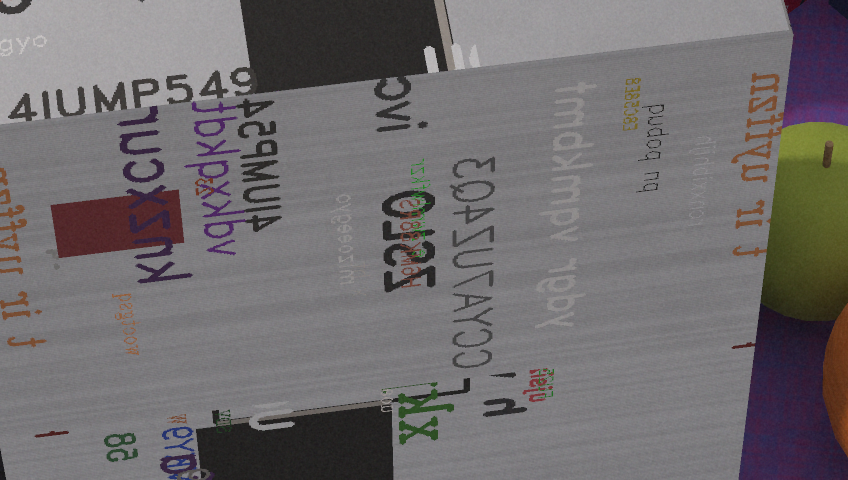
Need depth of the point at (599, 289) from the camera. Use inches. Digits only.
31.1

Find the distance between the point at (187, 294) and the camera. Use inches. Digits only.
30.2

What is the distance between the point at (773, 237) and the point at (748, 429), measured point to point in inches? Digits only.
2.4

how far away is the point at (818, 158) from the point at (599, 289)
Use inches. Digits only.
9.7

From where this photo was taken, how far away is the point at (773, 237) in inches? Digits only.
40.0

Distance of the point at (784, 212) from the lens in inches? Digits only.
40.0

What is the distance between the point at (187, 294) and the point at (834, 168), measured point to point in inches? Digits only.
12.1

